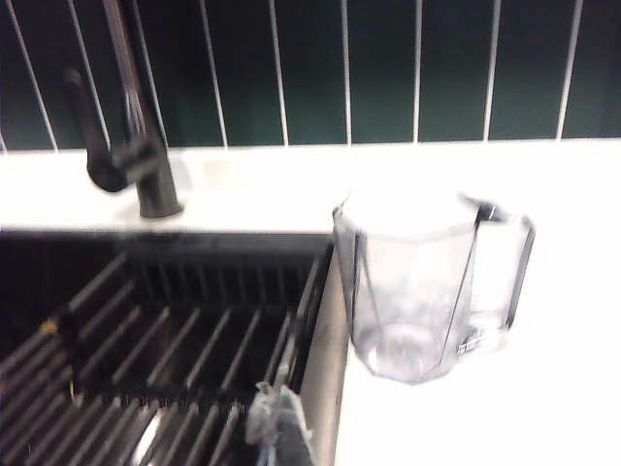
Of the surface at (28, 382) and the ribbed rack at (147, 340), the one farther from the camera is the ribbed rack at (147, 340).
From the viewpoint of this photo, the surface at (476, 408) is 238 millimetres away.
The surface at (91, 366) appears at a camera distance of 374 millimetres.
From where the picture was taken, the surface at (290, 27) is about 479 millimetres away.
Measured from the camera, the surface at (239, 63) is 503 millimetres away.
